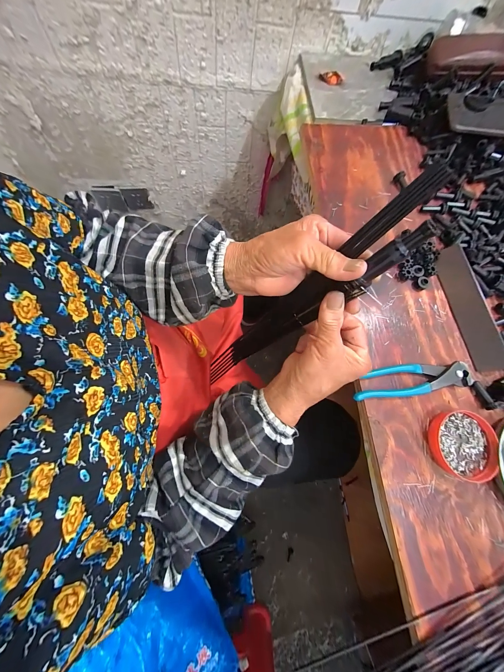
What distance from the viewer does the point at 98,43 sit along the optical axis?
0.471m

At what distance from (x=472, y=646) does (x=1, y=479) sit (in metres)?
0.462

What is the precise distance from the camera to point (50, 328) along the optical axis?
0.167m

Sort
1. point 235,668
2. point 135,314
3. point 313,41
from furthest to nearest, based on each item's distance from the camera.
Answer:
point 235,668, point 313,41, point 135,314

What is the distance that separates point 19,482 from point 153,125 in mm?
814

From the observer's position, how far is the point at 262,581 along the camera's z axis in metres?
0.873

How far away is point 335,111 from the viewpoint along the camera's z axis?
0.475 m

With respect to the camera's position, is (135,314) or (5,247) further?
(135,314)

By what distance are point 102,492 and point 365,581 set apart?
46.87 inches

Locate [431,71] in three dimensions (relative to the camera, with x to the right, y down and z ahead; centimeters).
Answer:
(34.6, -51.2, 45.8)

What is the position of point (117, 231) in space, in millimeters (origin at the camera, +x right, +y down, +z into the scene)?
(-138, -107, 243)

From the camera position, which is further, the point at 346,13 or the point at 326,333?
the point at 346,13

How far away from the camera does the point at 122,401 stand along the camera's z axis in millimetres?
209

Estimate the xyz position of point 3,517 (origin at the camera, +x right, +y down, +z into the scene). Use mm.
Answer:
(-126, 92, 120)

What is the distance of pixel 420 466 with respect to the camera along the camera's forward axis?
0.293 m

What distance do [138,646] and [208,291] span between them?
72.6 cm

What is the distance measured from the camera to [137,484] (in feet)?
0.683

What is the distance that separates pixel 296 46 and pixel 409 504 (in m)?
0.861

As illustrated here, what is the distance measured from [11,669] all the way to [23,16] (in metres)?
0.855

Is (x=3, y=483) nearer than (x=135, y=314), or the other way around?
(x=3, y=483)

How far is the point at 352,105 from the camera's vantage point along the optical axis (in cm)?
48.6

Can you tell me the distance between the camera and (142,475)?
22.2cm

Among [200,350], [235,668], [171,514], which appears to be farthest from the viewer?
[235,668]
